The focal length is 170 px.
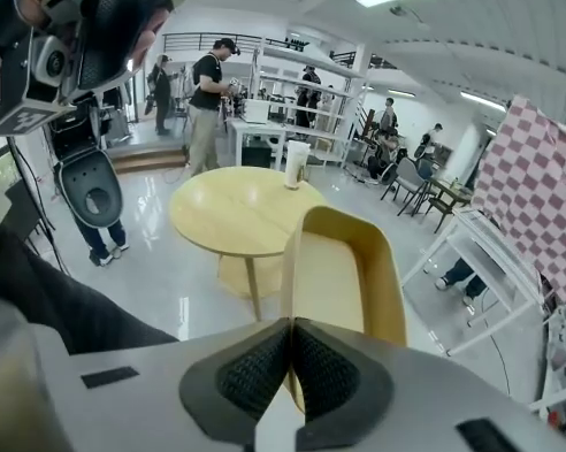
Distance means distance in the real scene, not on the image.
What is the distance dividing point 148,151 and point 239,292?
3146mm

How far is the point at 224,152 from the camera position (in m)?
3.225

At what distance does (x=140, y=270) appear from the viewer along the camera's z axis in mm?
1133

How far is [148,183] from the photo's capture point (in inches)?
83.26

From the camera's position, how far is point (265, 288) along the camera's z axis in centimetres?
87.1

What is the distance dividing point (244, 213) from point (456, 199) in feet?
8.919

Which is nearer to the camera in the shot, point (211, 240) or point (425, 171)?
point (211, 240)

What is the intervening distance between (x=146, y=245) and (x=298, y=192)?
4.703ft

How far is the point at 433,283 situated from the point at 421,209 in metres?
1.893

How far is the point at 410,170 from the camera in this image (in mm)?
1993

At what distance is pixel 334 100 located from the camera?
467.8 cm

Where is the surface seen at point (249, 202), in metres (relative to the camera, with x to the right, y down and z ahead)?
(-0.125, -0.085, 0.634)

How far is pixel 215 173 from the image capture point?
0.778 m

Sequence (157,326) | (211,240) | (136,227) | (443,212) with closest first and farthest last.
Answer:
(211,240) < (157,326) < (136,227) < (443,212)

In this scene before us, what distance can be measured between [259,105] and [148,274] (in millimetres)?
2025

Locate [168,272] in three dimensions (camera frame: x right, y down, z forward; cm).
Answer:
(-87.1, 34.1, 117.2)

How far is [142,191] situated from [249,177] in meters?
2.065

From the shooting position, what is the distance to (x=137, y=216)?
1579 mm

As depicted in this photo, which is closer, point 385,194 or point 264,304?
point 264,304

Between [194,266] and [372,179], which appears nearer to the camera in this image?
[194,266]

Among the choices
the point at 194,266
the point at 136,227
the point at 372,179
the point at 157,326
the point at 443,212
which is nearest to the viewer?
the point at 157,326

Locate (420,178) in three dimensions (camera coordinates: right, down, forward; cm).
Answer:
(182.9, -65.2, 189.6)

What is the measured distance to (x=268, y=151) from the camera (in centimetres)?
216.8
